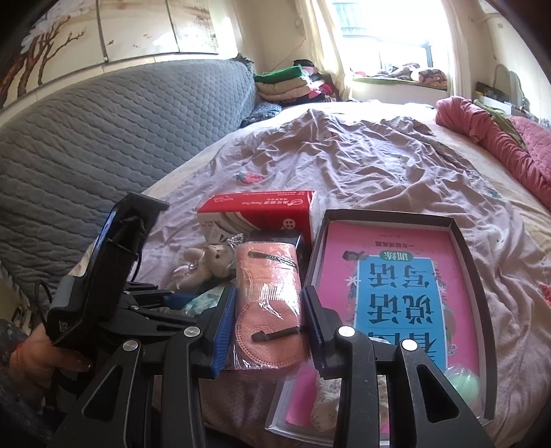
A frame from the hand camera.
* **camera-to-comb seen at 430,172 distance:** No comb in this image.
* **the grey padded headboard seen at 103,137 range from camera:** 50.2 cm.
